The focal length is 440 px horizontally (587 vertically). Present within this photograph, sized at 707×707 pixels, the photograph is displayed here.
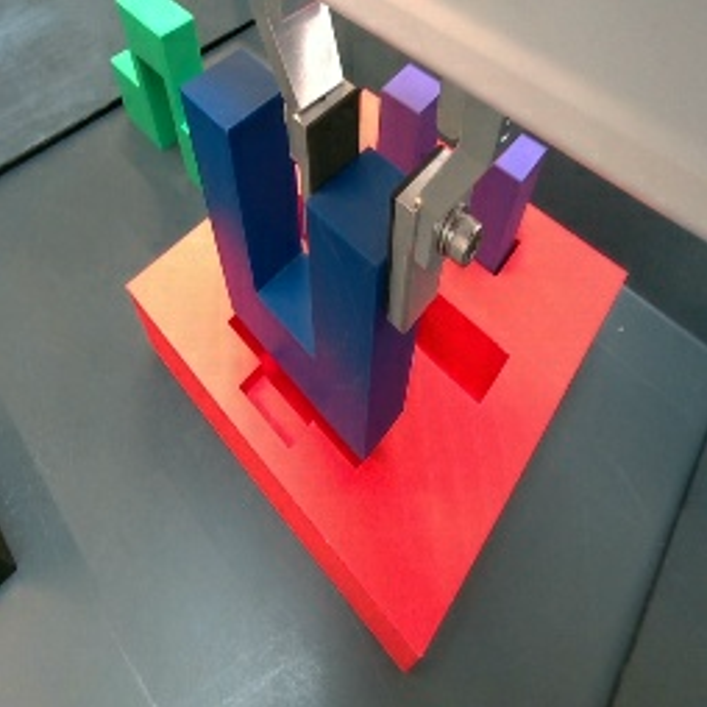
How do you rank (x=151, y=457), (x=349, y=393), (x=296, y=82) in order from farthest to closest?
(x=151, y=457) > (x=349, y=393) > (x=296, y=82)

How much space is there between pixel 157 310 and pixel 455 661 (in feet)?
0.74

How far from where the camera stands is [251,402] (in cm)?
24.5

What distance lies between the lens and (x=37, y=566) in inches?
9.64

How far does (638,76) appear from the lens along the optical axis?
56mm

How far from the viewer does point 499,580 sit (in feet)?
0.83

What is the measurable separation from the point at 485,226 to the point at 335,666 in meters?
0.21

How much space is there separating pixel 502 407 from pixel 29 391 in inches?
12.21

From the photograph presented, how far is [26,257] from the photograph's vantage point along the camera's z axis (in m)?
0.34

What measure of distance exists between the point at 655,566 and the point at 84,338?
1.298ft

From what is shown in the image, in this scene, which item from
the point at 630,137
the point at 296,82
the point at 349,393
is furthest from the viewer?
the point at 349,393

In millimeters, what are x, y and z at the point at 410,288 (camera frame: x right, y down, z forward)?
(17, -15, 134)

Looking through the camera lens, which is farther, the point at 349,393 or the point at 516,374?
the point at 516,374

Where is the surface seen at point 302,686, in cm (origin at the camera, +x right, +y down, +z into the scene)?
(-2.7, 13.1, 22.6)

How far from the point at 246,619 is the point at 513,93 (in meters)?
0.24

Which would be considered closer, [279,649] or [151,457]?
[279,649]

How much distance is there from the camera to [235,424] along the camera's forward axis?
0.23m

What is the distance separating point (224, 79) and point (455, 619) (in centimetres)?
23.4

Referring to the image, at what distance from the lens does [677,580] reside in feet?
0.80

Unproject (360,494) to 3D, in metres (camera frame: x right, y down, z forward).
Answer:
(0.003, 0.052, 0.216)

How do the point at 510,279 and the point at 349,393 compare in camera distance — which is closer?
the point at 349,393

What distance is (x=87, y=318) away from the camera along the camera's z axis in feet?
1.05

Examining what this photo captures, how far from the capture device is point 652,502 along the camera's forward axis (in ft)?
0.91
